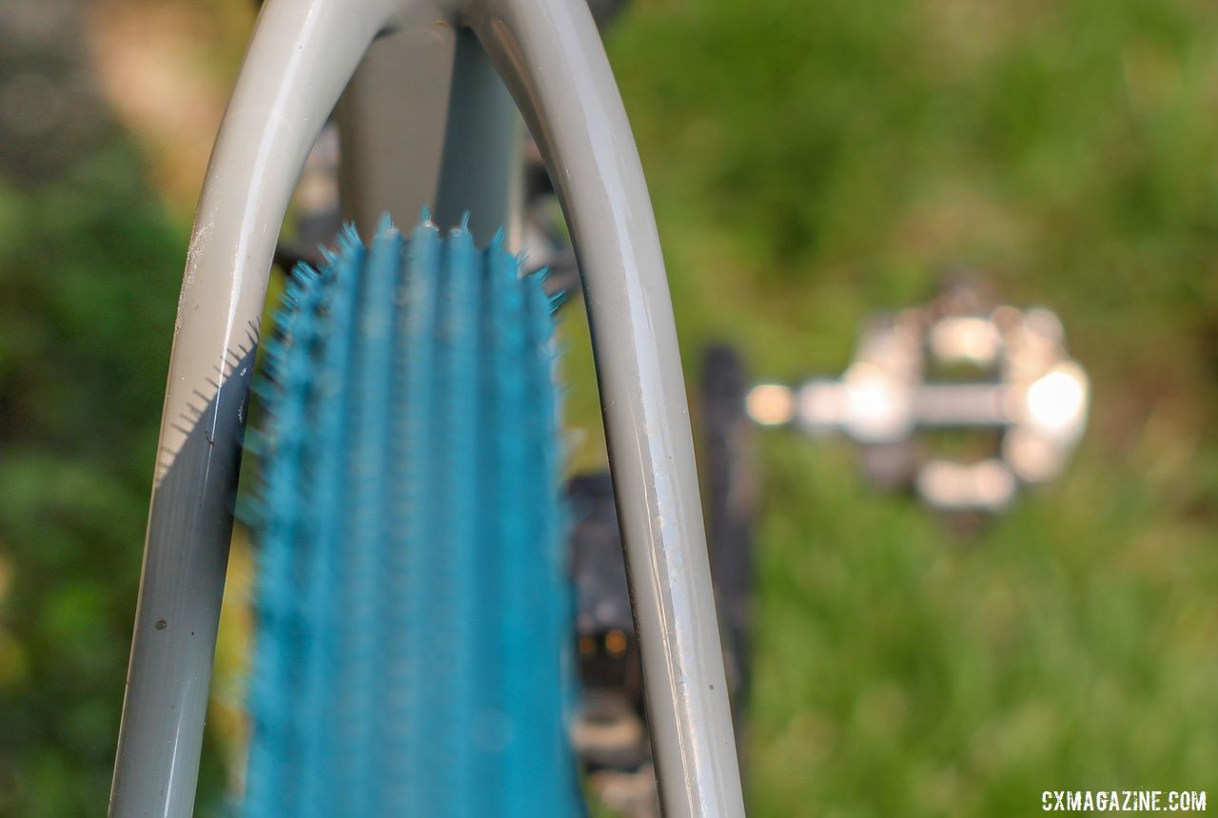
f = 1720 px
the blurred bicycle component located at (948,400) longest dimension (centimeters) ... 9.0
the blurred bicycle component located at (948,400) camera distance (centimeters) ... 45.8
